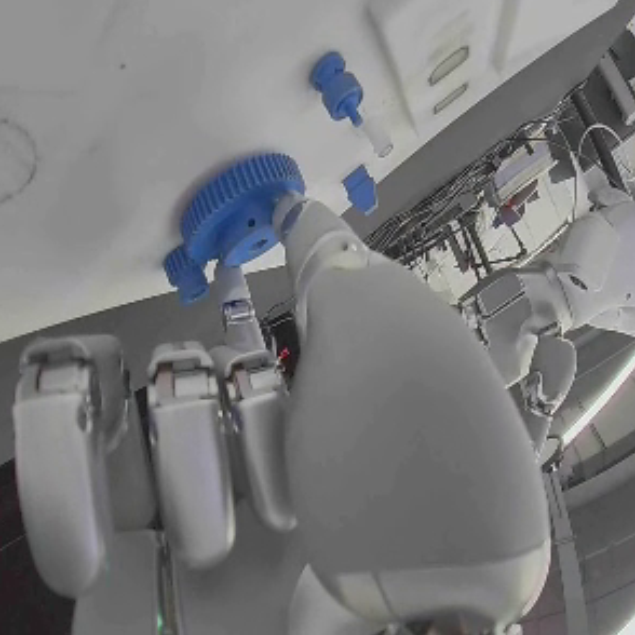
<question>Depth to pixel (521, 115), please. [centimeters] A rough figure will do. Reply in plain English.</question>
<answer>I'd say 34 cm.</answer>
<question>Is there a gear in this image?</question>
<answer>Yes</answer>
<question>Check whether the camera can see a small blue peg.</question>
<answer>Yes</answer>
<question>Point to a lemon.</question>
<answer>I don't see the lemon anywhere in the frame.</answer>
